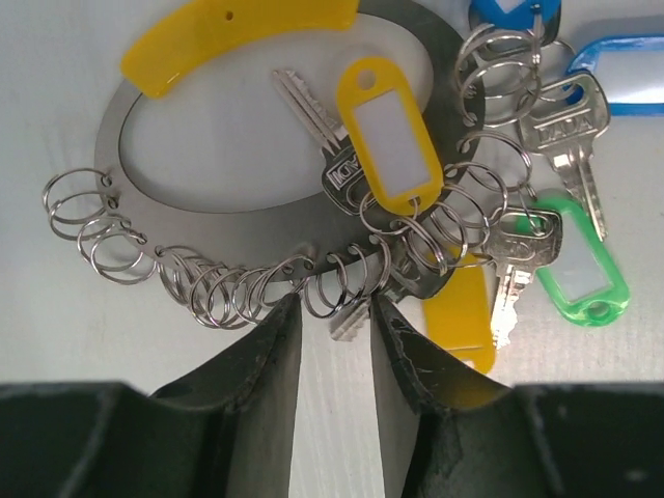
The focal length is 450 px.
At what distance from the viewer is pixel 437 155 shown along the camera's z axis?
0.460ft

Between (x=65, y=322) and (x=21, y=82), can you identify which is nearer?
(x=21, y=82)

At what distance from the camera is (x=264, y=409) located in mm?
75

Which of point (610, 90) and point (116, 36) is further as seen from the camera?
point (116, 36)

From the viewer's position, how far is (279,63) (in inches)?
5.64

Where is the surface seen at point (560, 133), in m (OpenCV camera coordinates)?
(0.069, -0.035, 0.133)

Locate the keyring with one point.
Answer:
(209, 223)

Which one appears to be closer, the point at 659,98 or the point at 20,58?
the point at 659,98

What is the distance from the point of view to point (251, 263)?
163 mm

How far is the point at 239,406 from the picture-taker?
62 millimetres

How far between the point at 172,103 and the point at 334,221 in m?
0.068

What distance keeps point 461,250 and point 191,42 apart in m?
0.109

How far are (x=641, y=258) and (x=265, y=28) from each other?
0.462 ft

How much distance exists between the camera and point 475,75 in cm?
13.3

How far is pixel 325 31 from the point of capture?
0.454 feet

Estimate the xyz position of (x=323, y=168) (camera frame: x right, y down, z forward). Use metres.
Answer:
(-0.003, -0.027, 0.150)

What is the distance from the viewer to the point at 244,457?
0.061 metres

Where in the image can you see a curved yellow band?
[229,26]

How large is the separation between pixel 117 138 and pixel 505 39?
13.2cm
